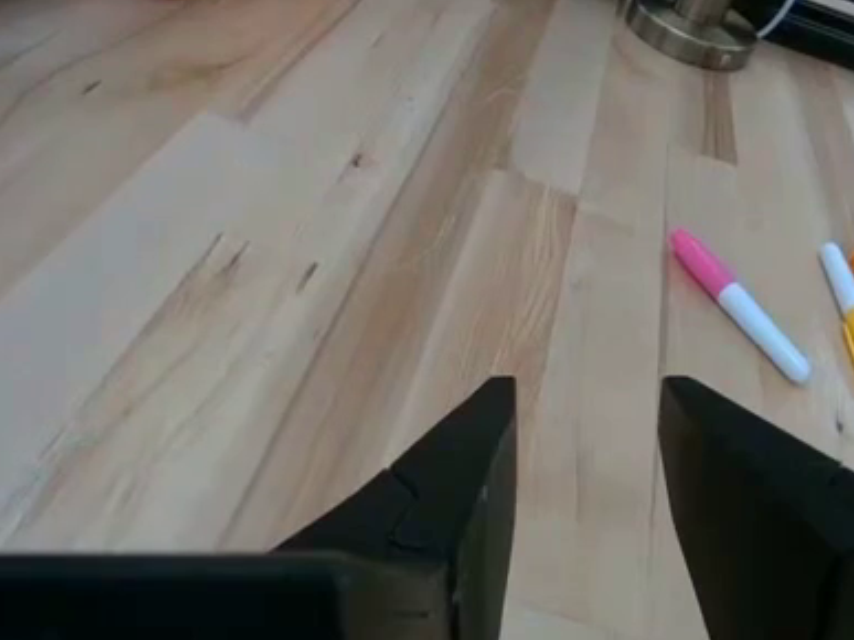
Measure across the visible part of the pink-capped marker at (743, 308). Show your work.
Real size ≈ 8.8 cm
Endpoints: (673, 231), (806, 378)
Size in pixels = √((806 − 673)² + (378 − 231)²) = 198 px
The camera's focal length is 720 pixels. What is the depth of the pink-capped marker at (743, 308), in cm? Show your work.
Depth = focal length × real size / size in pixels = 720 × 8.8 / 198 = 32.0 cm
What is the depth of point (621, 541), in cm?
22.2
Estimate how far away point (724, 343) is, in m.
0.30
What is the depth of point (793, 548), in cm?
6.6
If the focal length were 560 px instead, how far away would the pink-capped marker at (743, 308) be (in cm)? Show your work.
Depth = focal length × real size / size in pixels = 560 × 8.8 / 198 = 24.9 cm
